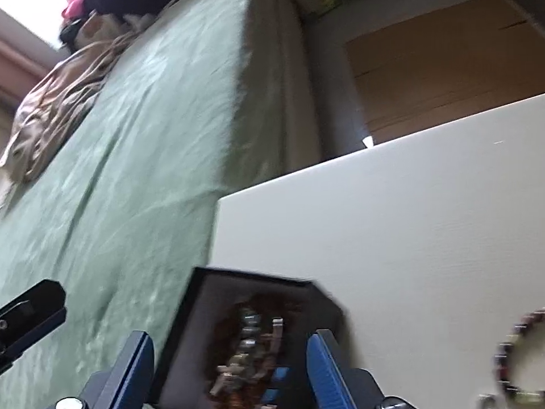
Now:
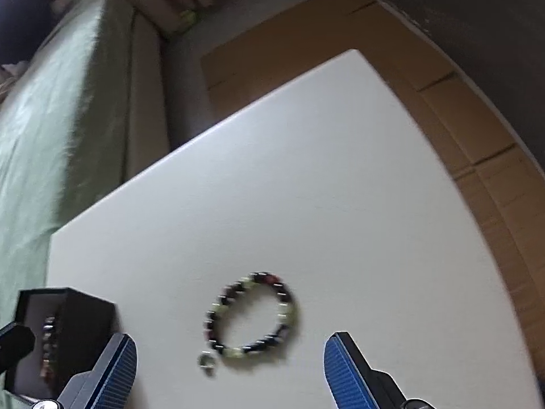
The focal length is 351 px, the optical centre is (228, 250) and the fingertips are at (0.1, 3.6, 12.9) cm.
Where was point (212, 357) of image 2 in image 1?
[496, 399]
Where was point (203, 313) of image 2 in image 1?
[495, 344]
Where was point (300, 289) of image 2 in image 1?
out of view
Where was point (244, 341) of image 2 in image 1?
[540, 385]
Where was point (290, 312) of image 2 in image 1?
out of view
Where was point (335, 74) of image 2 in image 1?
out of view
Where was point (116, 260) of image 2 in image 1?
[343, 251]
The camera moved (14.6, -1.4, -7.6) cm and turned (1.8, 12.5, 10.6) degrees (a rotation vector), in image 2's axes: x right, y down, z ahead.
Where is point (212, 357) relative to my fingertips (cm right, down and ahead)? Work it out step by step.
Same point in image 1: (496, 399)
Lens distortion: too large to triangulate
Depth by eye ≈ 24.8 cm
Right of the camera ≈ -1.2 cm
Down from the camera ≈ 7.8 cm
Offset = (right, down, depth) - fingertips = (-1.2, 7.8, 24.8) - (0.1, 3.6, 12.9) = (-1.3, 4.2, 11.9) cm
Between the fingers? no
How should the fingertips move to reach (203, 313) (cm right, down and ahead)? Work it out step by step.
Same point in image 1: (495, 344)
Lens distortion: too large to triangulate
Depth by eye ≈ 26.6 cm
Right of the camera = (x - centre x) × depth / focal length = (203 - 228) × 26.6 / 351 = -1.9 cm
Down from the camera = (y - centre y) × depth / focal length = (313 - 250) × 26.6 / 351 = 4.8 cm
Offset = (right, down, depth) - fingertips = (-1.9, 4.8, 26.6) - (0.1, 3.6, 12.9) = (-2.0, 1.2, 13.7) cm
Between the fingers? no
